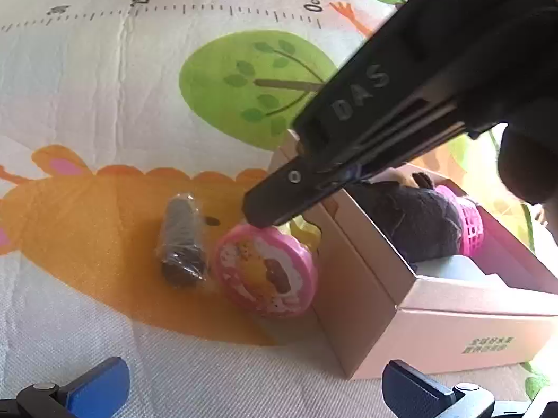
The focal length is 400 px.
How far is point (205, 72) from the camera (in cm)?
34.6
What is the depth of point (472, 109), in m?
0.087
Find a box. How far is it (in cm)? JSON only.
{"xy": [423, 320], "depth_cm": 17.7}
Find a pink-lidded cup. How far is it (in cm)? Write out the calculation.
Pixel: (264, 272)
Edge pixels: (213, 264), (317, 277)
Size in the image = √((317 − 213)² + (277 − 264)²) = 105 px
Physical size ≈ 5.3 cm
Distance = focal length × physical size ÷ size in the image = 400 × 5.3 ÷ 105 = 20.2 cm
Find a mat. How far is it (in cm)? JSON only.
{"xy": [41, 103], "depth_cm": 31.3}
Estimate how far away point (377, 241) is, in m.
0.190
